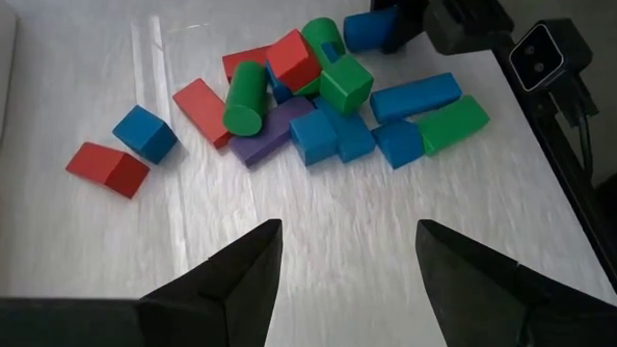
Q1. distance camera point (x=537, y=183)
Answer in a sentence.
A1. Point (x=537, y=183) is at a depth of 0.274 m.

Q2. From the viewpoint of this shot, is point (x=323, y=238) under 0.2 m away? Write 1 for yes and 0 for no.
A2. 0

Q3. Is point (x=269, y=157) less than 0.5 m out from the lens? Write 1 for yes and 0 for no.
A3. 1

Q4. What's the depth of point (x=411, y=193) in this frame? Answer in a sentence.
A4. The scene depth at point (x=411, y=193) is 0.271 m.

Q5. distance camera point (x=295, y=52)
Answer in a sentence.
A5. From the lens, point (x=295, y=52) is about 0.252 m away.

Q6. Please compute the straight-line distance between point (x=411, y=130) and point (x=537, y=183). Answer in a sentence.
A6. The 3D distance between point (x=411, y=130) and point (x=537, y=183) comes to 0.113 m.

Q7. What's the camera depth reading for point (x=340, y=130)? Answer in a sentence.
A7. Looking through the camera, point (x=340, y=130) is about 0.273 m away.

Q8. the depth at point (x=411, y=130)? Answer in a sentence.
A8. In this image, the depth of point (x=411, y=130) is roughly 0.275 m.

